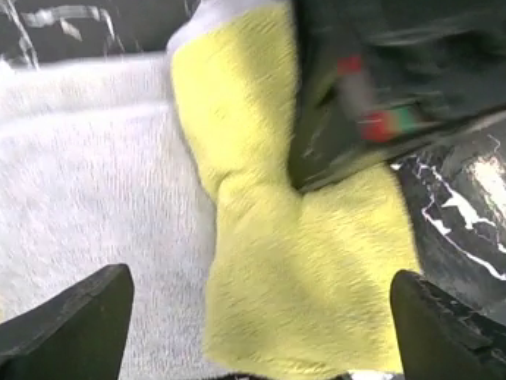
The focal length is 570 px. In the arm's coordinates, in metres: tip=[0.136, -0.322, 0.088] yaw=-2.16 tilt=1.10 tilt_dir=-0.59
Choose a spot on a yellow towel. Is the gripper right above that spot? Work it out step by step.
Yellow towel: at (298, 308)
Going straight down, the gripper lands at: (261, 302)
Error right in the picture ≈ 0.012 m
Error up in the picture ≈ -0.002 m
Picture right, in the arm's axes = (cos(yaw), sin(yaw)) = (cos(-2.16), sin(-2.16)) = (-0.556, -0.831)
Picture up, in the arm's axes = (-sin(yaw), cos(yaw)) = (0.831, -0.556)
Move = error right · picture right + error up · picture up = 0.012 · (-0.556, -0.831) + (-0.002) · (0.831, -0.556) = (-0.008, -0.009) m
Goal = tip + move = (0.136, -0.322) + (-0.008, -0.009) = (0.128, -0.331) m
Distance to move = √((-0.008)² + (-0.009)²) = 0.012 m
Lined up (within 0.02 m)? 0.012 < 0.02, so yes
